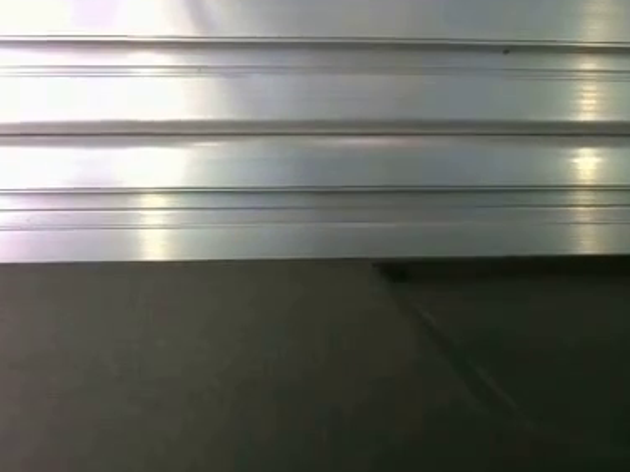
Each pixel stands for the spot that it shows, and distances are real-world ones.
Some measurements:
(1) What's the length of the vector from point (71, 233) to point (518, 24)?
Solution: 17 cm
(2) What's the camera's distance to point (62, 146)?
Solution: 23 cm
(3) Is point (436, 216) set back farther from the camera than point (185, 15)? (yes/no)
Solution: Yes
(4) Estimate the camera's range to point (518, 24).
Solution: 21 cm
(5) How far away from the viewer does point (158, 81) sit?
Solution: 22 cm
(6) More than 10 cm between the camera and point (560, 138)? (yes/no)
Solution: Yes
